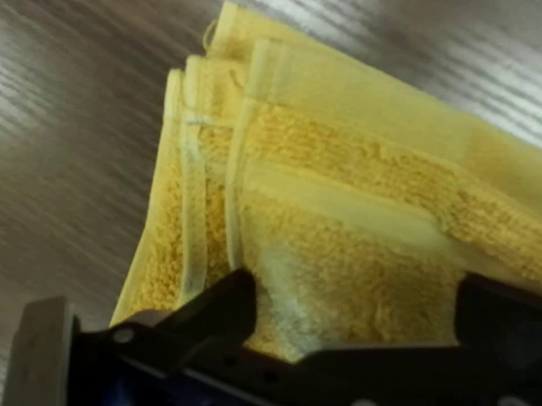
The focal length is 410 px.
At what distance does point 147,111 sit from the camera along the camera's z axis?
0.517 ft

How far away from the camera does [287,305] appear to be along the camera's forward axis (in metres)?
0.144

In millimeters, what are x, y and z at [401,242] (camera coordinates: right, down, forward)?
(43, 13, 134)

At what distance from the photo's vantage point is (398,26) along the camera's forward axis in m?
0.136

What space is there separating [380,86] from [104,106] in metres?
0.102

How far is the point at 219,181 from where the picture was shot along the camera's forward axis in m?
0.143

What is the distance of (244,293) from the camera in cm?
13.6

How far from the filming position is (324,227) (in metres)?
0.136

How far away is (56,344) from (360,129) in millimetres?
104

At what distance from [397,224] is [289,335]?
0.179 ft

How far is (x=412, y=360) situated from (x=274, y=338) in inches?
2.70

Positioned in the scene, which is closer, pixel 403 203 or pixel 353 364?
pixel 353 364

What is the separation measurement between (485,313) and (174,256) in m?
0.103

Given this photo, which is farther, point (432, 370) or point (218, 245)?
point (218, 245)

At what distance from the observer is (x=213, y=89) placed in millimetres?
142

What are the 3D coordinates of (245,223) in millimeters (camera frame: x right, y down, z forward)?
(-9, 7, 142)

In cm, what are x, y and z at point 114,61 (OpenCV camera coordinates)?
(-5.8, -5.3, 15.6)

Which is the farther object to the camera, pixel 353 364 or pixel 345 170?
pixel 345 170

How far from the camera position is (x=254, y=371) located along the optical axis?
0.261 feet

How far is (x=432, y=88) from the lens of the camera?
138 millimetres

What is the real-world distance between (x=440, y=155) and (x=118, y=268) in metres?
0.129
